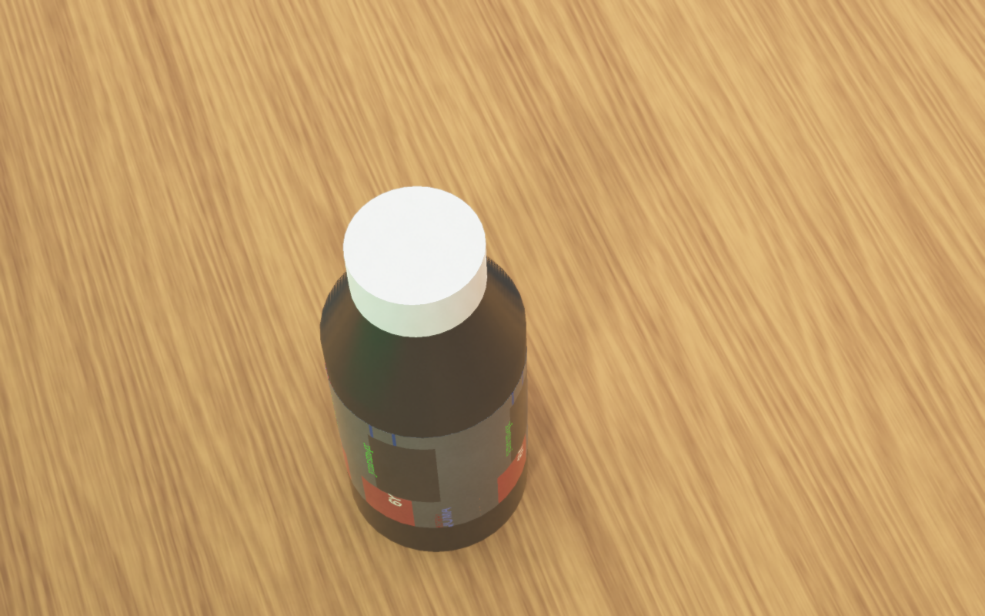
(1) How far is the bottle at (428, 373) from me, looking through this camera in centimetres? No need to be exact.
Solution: Approximately 38 centimeters
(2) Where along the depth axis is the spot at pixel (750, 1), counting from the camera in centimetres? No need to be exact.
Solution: Approximately 54 centimeters
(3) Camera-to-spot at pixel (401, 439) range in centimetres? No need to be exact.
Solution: Approximately 39 centimeters
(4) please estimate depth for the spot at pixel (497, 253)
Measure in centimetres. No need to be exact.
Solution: Approximately 49 centimeters
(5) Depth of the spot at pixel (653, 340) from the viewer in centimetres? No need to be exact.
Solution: Approximately 48 centimeters
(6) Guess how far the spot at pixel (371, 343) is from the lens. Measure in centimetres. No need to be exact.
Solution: Approximately 38 centimeters
